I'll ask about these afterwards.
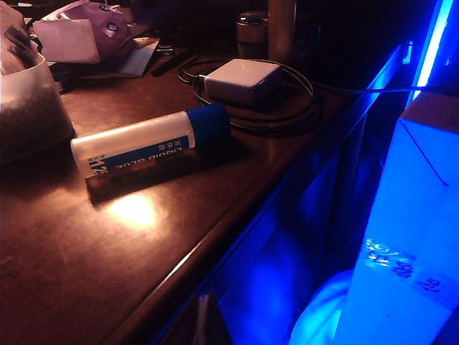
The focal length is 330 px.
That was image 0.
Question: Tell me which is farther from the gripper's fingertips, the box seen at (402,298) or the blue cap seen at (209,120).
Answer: the box

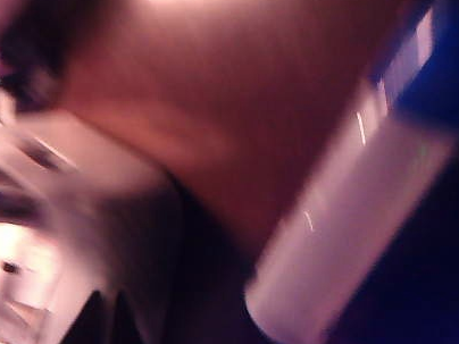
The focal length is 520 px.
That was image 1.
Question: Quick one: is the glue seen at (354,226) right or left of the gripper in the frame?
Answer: right

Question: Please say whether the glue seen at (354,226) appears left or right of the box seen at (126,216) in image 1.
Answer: right

